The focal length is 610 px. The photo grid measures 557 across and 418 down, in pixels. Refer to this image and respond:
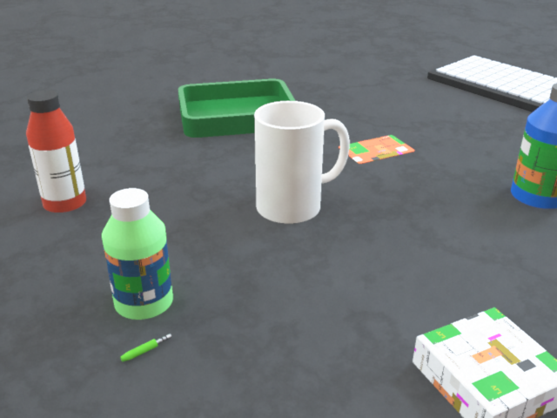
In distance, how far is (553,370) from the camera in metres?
0.438

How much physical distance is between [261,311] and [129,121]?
1.483 ft

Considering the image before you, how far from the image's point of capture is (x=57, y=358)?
1.592ft

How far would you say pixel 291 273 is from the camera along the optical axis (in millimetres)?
580

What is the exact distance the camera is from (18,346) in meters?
0.497

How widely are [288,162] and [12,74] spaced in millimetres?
658

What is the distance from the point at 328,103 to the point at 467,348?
21.84 inches

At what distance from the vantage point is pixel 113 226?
1.604 ft

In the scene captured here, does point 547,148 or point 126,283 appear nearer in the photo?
point 126,283

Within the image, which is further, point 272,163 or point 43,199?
point 43,199

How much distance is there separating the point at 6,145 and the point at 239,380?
52.2 cm

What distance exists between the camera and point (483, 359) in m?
0.447

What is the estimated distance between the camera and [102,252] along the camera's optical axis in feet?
1.988

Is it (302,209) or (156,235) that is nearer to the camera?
(156,235)

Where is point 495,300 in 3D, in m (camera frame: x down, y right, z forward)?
(0.081, 0.194, 0.547)

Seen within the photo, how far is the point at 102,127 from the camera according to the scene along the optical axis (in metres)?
0.860

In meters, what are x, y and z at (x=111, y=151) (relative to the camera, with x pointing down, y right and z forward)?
(-0.075, -0.217, 0.797)
